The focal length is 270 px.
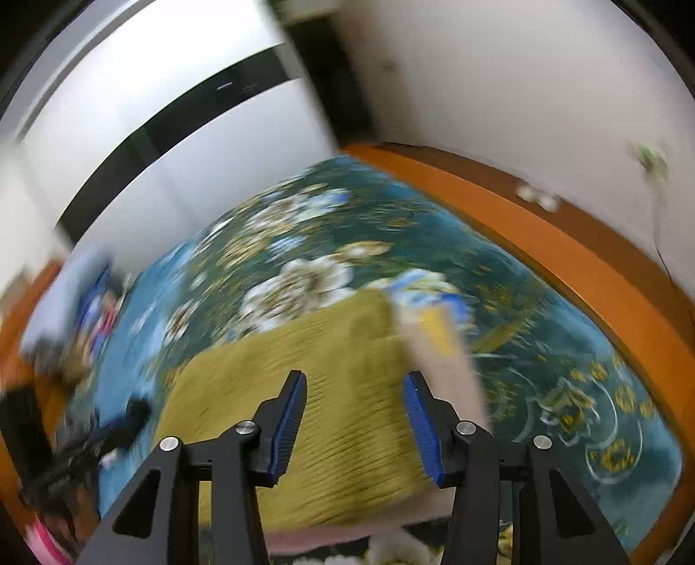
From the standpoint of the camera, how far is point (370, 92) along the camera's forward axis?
7.934 feet

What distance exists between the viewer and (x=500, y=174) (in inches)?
59.86

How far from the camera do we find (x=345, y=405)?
0.590ft

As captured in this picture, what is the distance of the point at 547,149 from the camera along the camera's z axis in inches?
40.92

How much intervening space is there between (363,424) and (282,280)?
0.49 meters

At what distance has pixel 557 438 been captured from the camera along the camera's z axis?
20.0cm

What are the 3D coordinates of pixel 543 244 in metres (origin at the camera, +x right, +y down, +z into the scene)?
(0.335, -0.107, 0.370)

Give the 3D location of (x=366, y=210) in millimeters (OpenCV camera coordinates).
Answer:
(40, -255, 687)

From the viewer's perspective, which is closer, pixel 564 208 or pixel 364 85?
pixel 564 208

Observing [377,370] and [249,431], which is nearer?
[249,431]

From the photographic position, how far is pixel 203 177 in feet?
4.57

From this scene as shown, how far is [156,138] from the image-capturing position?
1261 mm

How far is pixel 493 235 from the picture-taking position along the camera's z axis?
0.45 meters

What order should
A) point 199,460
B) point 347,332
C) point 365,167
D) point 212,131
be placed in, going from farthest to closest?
point 212,131, point 365,167, point 347,332, point 199,460

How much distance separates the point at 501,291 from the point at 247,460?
405 millimetres

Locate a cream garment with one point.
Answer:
[439, 357]

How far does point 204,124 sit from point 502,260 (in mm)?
1751

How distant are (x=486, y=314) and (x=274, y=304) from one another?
41.4 cm

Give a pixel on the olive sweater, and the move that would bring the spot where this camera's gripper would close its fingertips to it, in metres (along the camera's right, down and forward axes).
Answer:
(330, 391), offset (-0.017, 0.028, 0.064)
